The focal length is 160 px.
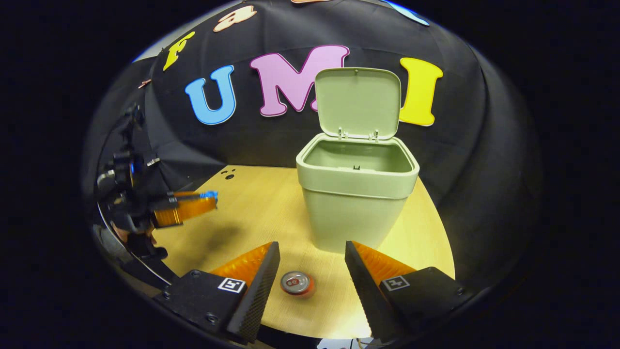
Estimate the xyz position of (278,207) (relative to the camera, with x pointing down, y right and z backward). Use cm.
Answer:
(11.4, -11.3, -53.2)

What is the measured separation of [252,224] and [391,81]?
1.943ft

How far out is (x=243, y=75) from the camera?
0.429m

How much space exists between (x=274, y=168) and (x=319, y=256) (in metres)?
0.566

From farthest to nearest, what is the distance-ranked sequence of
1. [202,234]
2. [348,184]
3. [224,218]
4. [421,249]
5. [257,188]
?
1. [257,188]
2. [224,218]
3. [202,234]
4. [421,249]
5. [348,184]

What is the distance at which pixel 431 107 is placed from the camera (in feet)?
1.218

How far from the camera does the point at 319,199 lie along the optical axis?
25.1 cm

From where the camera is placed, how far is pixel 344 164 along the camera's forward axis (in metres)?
0.433

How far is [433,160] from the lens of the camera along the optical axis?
1.731 feet

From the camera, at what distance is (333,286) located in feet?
0.877

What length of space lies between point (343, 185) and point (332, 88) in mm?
255

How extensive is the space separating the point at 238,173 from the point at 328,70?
722 mm

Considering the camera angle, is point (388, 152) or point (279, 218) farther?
point (279, 218)

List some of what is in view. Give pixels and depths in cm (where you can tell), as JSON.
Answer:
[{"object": "pop can", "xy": [297, 283]}, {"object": "counter", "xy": [271, 203], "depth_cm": 55.3}, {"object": "garbage bin", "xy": [357, 194], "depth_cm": 21.9}]

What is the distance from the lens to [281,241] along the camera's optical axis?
1.321 feet

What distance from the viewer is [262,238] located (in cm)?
41.2

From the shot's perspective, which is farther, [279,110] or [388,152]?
[279,110]

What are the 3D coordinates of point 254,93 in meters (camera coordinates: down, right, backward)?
(-0.375, -0.215, -0.487)
